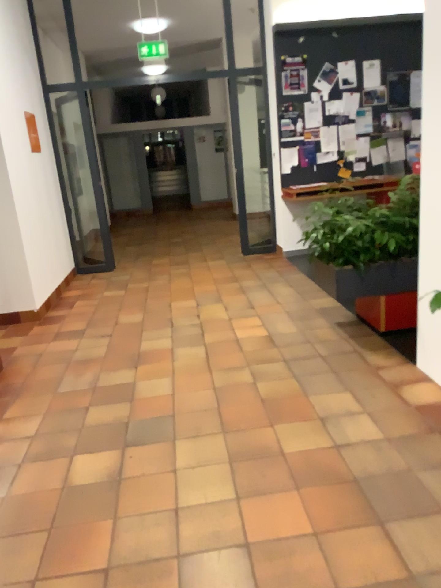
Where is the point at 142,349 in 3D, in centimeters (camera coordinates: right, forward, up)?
(-59, 364, -47)

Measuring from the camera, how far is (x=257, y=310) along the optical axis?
4281 mm

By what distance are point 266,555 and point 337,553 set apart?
25cm

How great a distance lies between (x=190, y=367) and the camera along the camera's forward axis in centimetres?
325

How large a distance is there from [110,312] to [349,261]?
238 centimetres

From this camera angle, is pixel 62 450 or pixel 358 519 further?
pixel 62 450

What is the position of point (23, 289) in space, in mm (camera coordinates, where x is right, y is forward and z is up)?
(-1855, 4531, -18)

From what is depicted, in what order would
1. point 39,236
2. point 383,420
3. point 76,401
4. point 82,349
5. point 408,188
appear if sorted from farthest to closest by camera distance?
point 39,236, point 82,349, point 408,188, point 76,401, point 383,420

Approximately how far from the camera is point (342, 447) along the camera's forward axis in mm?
2238

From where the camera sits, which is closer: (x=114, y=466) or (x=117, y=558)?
(x=117, y=558)

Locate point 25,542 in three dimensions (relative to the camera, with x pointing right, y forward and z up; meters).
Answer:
(-0.75, 1.86, -0.98)

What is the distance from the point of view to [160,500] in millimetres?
2018

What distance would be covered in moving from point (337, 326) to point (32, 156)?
3.41 metres

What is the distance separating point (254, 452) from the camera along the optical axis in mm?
2275

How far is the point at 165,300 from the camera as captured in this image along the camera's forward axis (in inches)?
187

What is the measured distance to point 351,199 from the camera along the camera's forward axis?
3.67 metres

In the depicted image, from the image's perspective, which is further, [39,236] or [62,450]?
[39,236]

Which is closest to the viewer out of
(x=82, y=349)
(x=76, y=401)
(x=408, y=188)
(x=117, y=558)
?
(x=117, y=558)

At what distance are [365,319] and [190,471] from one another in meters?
1.98

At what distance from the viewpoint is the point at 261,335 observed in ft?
12.1

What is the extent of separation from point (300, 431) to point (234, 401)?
483 millimetres

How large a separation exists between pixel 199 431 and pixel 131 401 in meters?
0.57

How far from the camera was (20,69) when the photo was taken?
4.77 m
